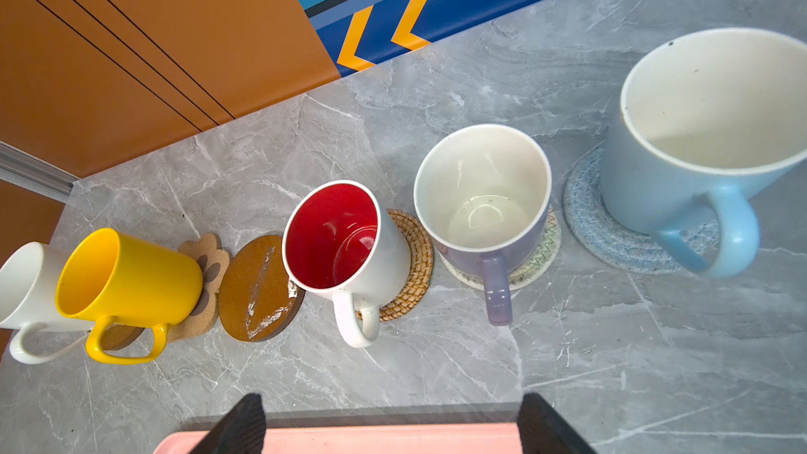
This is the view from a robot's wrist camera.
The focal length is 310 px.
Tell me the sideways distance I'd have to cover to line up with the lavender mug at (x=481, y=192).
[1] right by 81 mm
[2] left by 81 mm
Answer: [1] right by 81 mm
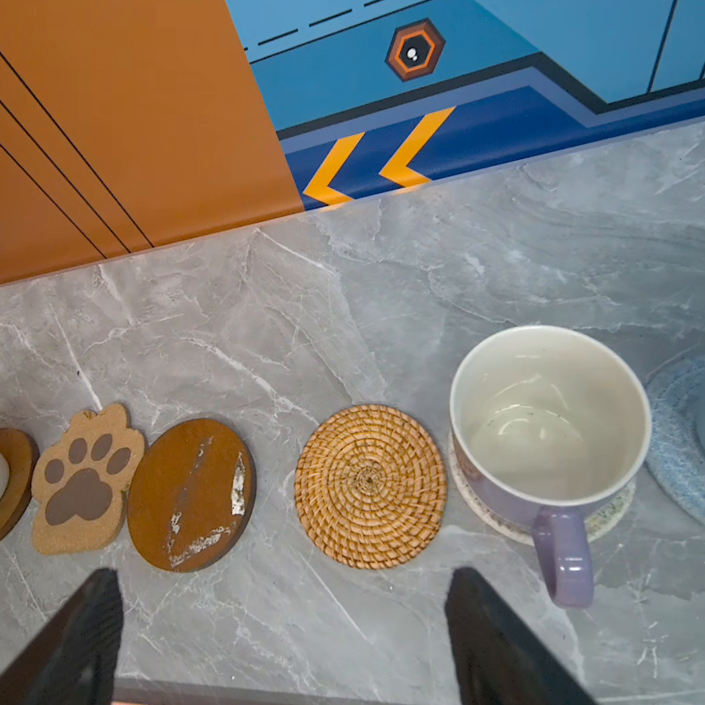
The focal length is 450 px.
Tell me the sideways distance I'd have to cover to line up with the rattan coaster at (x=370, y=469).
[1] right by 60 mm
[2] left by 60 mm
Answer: [1] right by 60 mm
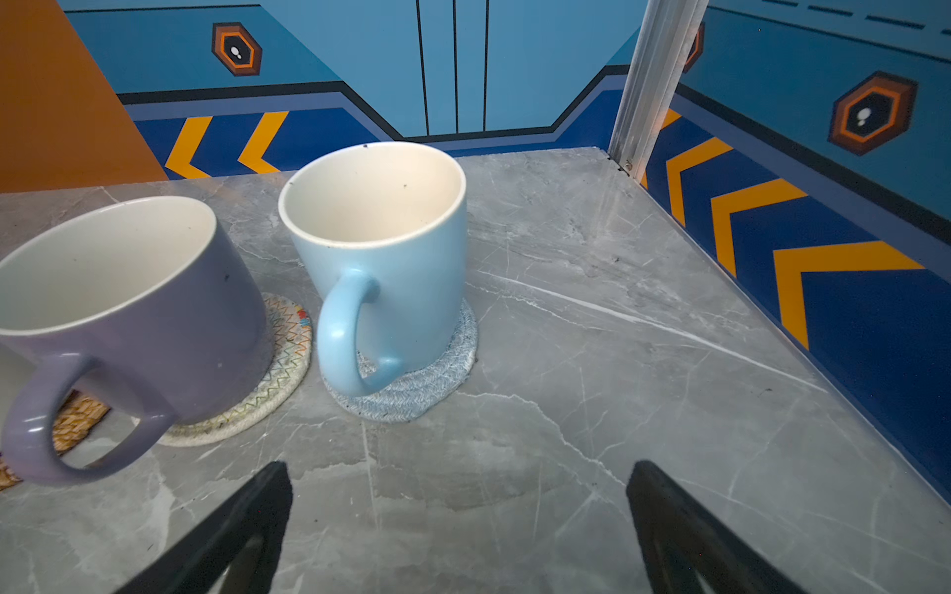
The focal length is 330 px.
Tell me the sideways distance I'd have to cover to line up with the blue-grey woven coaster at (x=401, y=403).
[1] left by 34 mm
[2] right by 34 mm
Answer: [1] left by 34 mm
